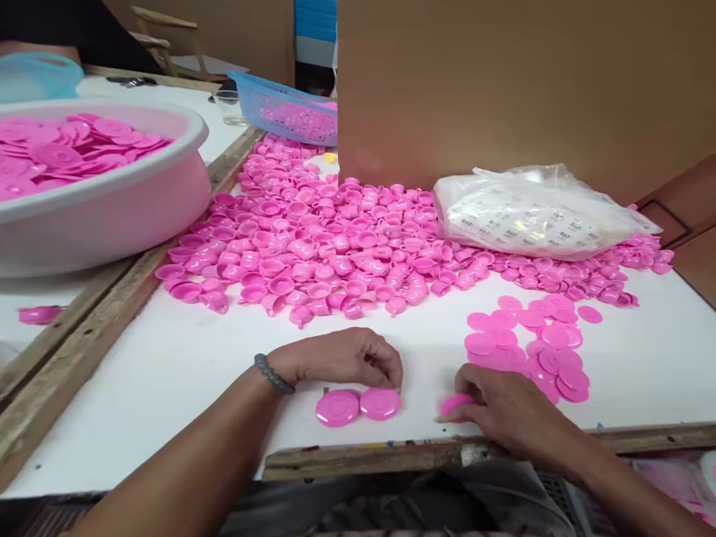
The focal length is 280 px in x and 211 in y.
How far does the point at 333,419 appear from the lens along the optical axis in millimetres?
282

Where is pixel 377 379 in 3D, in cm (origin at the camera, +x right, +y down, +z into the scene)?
(2.0, 13.8, 27.2)

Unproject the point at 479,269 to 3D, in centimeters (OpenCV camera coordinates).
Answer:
(19.3, 0.2, 42.5)

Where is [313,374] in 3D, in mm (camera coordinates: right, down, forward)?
(-36, 120, 258)

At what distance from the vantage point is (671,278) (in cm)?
47.4

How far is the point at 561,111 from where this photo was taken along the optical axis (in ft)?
1.41

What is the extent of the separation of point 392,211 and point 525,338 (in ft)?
1.09

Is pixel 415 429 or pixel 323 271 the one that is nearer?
pixel 415 429

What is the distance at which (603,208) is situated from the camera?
1.163 ft

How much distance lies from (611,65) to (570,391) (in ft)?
2.20

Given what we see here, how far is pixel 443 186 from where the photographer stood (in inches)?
17.71

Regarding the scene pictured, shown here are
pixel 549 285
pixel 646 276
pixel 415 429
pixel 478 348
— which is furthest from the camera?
pixel 646 276

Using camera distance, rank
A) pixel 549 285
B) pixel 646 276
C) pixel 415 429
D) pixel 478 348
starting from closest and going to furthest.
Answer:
pixel 415 429 < pixel 478 348 < pixel 549 285 < pixel 646 276

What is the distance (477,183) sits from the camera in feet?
1.37

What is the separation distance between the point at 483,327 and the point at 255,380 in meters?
0.28

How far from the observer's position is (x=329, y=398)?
11.35 inches

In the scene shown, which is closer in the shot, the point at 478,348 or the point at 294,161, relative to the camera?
the point at 478,348

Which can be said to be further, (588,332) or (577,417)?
(588,332)

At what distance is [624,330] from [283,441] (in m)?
0.49

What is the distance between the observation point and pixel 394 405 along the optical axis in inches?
11.59

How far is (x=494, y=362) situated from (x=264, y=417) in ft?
0.85

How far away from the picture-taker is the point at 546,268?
1.397 feet

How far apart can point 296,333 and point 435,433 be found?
20.8 centimetres
